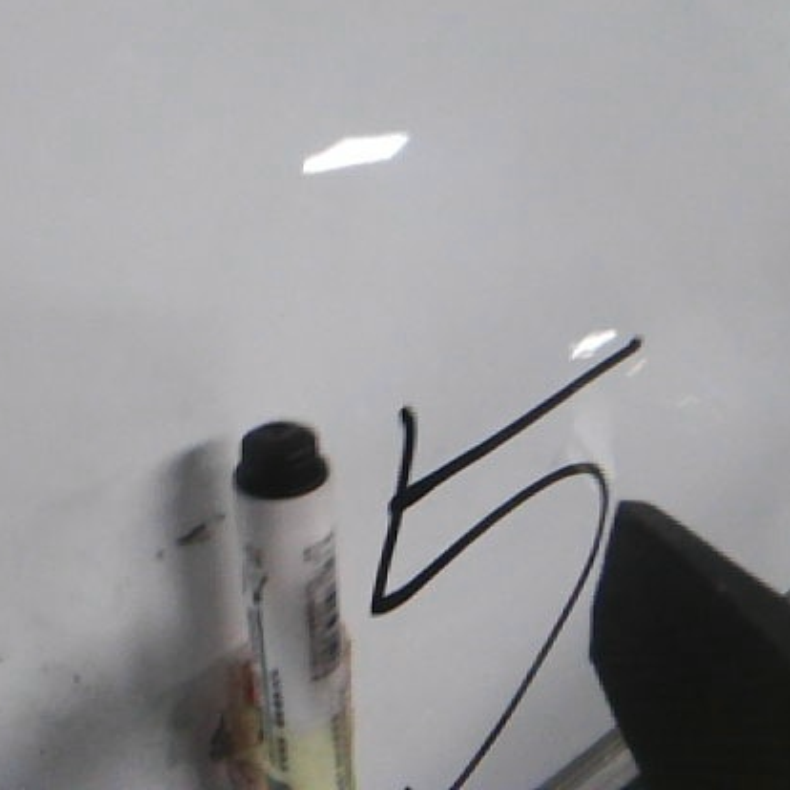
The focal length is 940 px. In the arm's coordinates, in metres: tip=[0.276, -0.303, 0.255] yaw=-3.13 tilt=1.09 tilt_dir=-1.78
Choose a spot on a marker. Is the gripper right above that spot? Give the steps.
Marker: pixel (294, 600)
Where the gripper would land: (106, 721)
Error right in the image ≈ 0.023 m
Error up in the image ≈ 0.015 m
Image right, in the arm's axes = (cos(yaw), sin(yaw)) = (cos(-3.13), sin(-3.13)) = (-1.000, -0.012)
Image up, in the arm's axes = (-sin(yaw), cos(yaw)) = (0.012, -1.000)
Move = error right * image right + error up * image up = 0.023 * (-1.000, -0.012) + 0.015 * (0.012, -1.000) = (-0.023, -0.015) m
Target = tip + move = (0.276, -0.303) + (-0.023, -0.015) = (0.253, -0.318) m
Length of the move = sqrt((-0.023)^2 + (-0.015)^2) = 0.027 m
Lined up (within 0.02 m)? 0.027 >= 0.02, so no
